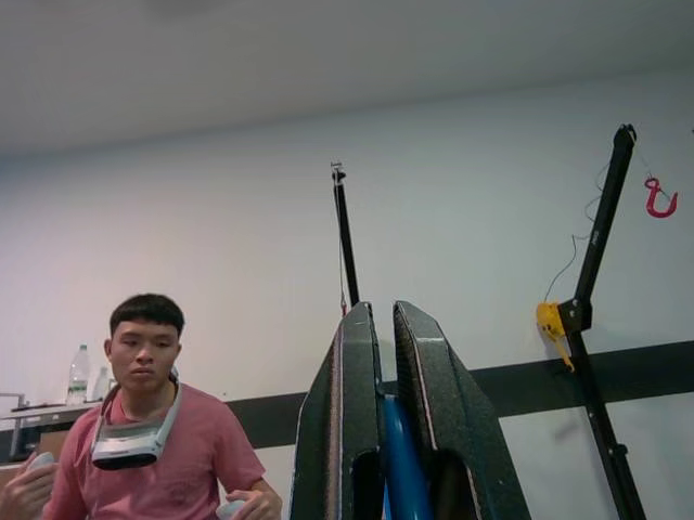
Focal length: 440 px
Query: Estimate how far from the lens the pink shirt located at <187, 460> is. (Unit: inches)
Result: 42.2 in.
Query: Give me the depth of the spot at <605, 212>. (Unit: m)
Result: The spot at <605, 212> sits about 1.672 m away.
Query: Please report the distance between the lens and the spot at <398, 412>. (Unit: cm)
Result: Roughly 7.6 cm.
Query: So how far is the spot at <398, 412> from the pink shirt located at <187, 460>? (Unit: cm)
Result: Close to 117.7 cm.
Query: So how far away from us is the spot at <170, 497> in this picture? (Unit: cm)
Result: The depth is 103.9 cm.
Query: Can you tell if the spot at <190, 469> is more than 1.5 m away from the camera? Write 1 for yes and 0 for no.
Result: 0
